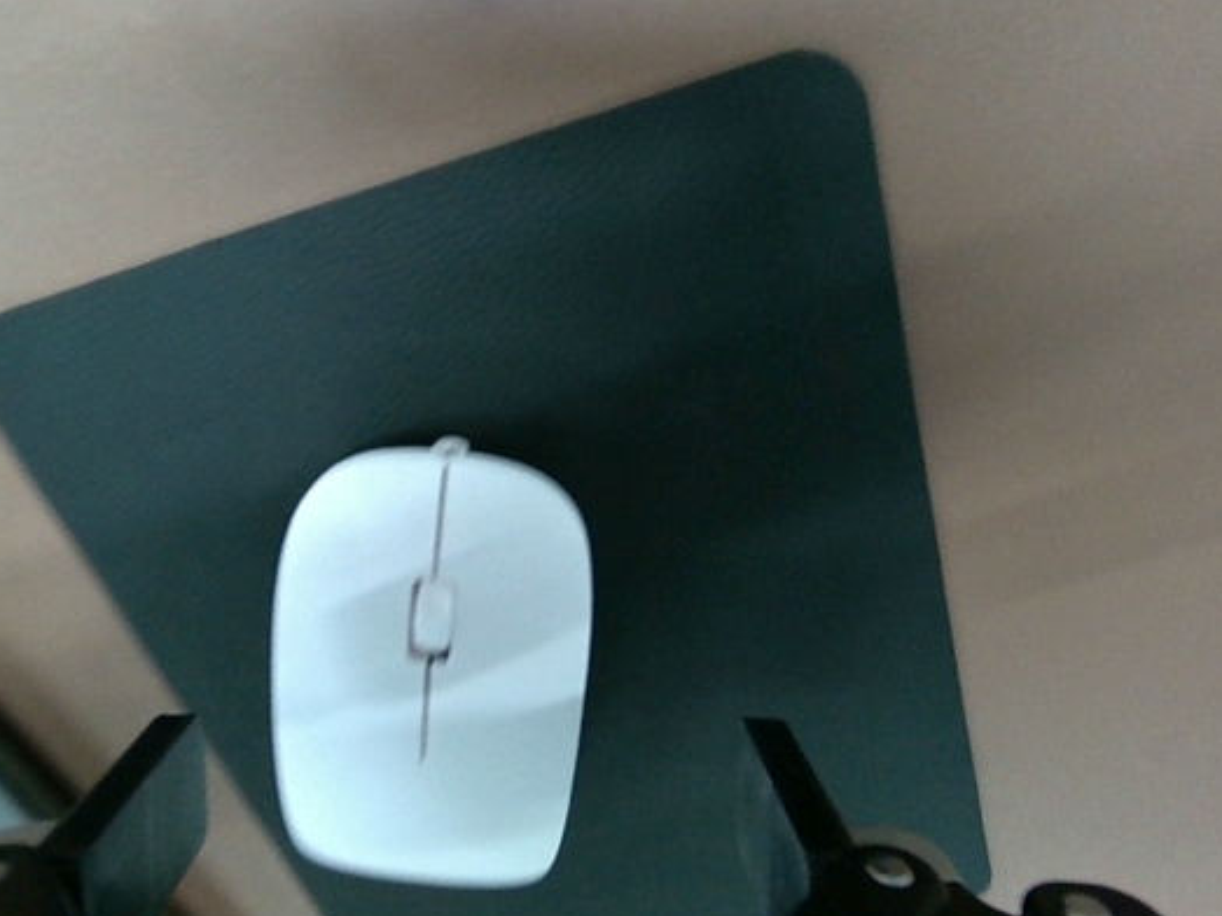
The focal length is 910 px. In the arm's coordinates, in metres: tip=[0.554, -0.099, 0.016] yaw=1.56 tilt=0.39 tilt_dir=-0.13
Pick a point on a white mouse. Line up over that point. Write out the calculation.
White mouse: pixel (435, 660)
Going straight down, the gripper lands at: (478, 703)
Offset right in the image: about -0.007 m
Offset up in the image: about 0.010 m
Image right, in the arm's axes = (cos(yaw), sin(yaw)) = (cos(1.56), sin(1.56)) = (0.011, 1.000)
Image up, in the arm's axes = (-sin(yaw), cos(yaw)) = (-1.000, 0.011)
Move = offset right * image right + offset up * image up = -0.007 * (0.011, 1.000) + 0.010 * (-1.000, 0.011) = (-0.010, -0.007) m
Goal = tip + move = (0.554, -0.099) + (-0.010, -0.007) = (0.544, -0.106) m
Length of the move = sqrt((-0.010)^2 + (-0.007)^2) = 0.012 m
Already lined up (within 0.02 m)? 0.012 < 0.02, so yes
